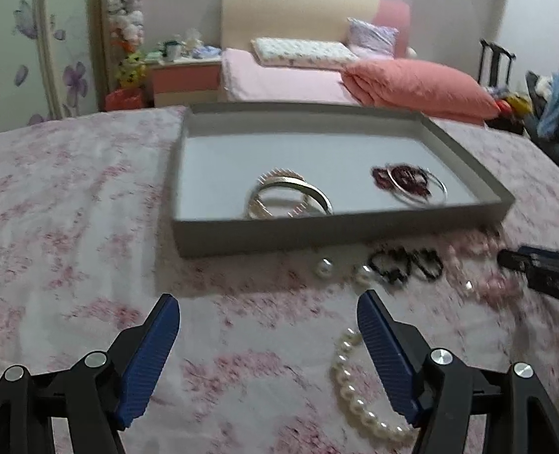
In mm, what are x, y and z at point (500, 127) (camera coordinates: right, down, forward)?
(1761, -767, 1876)

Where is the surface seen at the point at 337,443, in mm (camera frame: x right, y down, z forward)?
(30, 111, 127)

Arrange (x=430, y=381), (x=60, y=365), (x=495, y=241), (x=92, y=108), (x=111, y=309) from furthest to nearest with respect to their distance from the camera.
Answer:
(x=92, y=108), (x=495, y=241), (x=111, y=309), (x=60, y=365), (x=430, y=381)

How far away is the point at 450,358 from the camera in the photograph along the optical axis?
71 millimetres

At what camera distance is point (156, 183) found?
0.878ft

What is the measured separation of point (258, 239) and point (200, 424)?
12.3 centimetres

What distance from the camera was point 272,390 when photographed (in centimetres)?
14.7

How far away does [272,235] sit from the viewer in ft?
0.675

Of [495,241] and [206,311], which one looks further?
[495,241]

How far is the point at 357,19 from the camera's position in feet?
6.129

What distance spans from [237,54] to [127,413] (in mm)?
2112

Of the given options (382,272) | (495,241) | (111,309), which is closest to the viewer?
(111,309)

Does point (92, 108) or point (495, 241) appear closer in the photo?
point (495, 241)

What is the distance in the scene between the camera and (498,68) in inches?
74.65

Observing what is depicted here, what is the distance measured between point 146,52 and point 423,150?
2133 millimetres

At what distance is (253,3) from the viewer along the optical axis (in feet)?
5.564

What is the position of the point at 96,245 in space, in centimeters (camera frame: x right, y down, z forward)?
(-13.8, 1.5, 20.4)

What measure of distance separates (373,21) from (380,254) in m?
2.403

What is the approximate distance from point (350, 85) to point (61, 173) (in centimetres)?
148.3

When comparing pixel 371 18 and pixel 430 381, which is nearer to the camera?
pixel 430 381

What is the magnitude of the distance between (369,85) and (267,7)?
1087mm

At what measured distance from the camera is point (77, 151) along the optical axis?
0.301 meters

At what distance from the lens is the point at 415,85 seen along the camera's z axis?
112.2 cm
